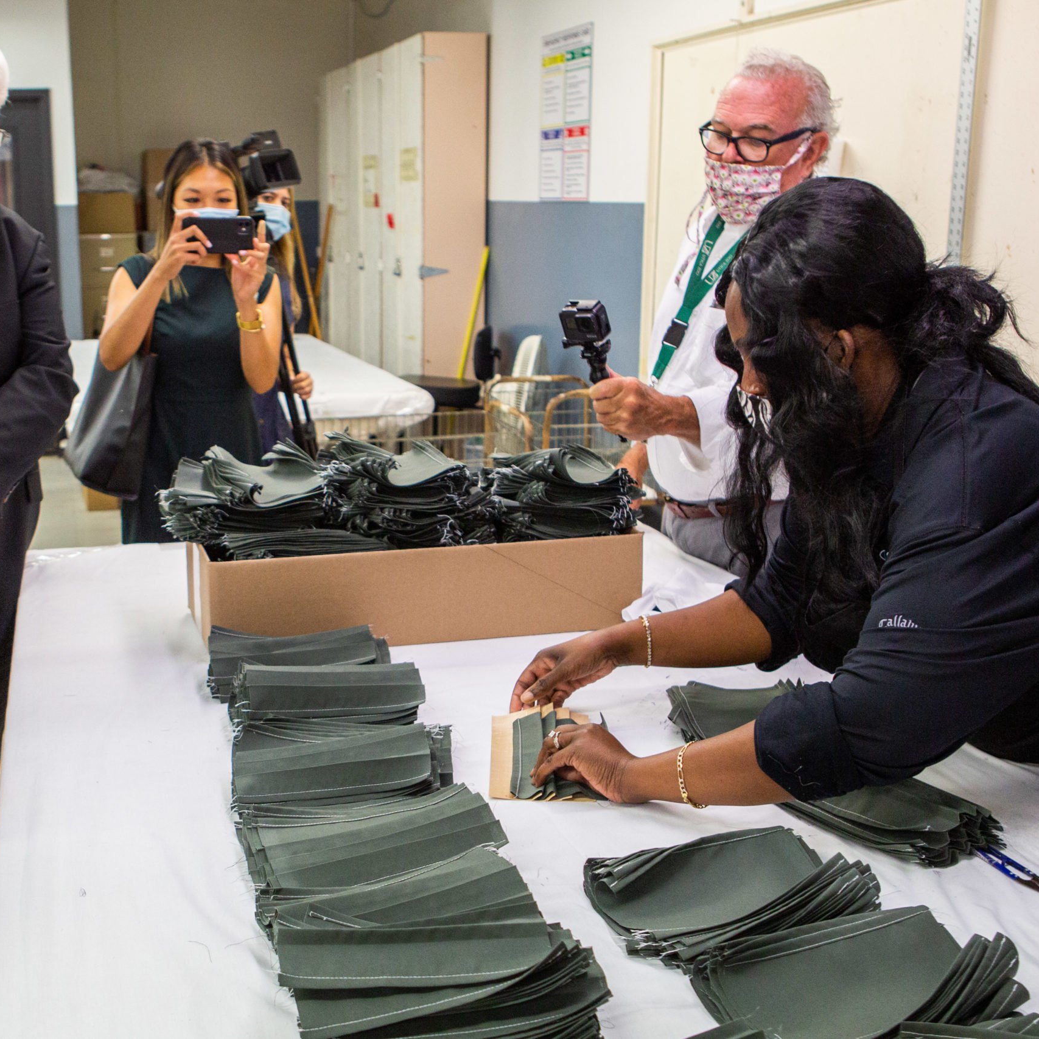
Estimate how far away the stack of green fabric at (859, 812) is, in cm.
127.4
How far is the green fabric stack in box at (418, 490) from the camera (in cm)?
187.3
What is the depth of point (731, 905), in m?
1.145
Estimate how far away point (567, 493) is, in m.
1.949
